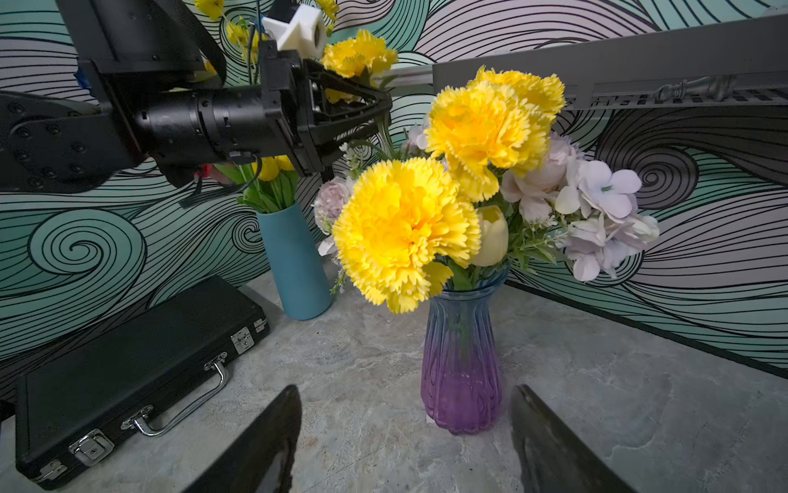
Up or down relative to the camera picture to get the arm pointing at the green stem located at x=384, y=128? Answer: up
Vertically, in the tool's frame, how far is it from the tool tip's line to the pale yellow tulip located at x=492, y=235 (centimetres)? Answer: 0.7 cm up
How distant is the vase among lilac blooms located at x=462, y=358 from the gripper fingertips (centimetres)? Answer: 23.0 cm
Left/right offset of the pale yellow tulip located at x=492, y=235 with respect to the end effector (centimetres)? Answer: 6.2 cm right
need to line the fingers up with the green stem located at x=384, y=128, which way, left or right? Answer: left
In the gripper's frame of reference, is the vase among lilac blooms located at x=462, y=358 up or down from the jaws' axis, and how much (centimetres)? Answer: 15.3 cm down
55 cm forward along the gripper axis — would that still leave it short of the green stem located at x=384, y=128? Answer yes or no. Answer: no
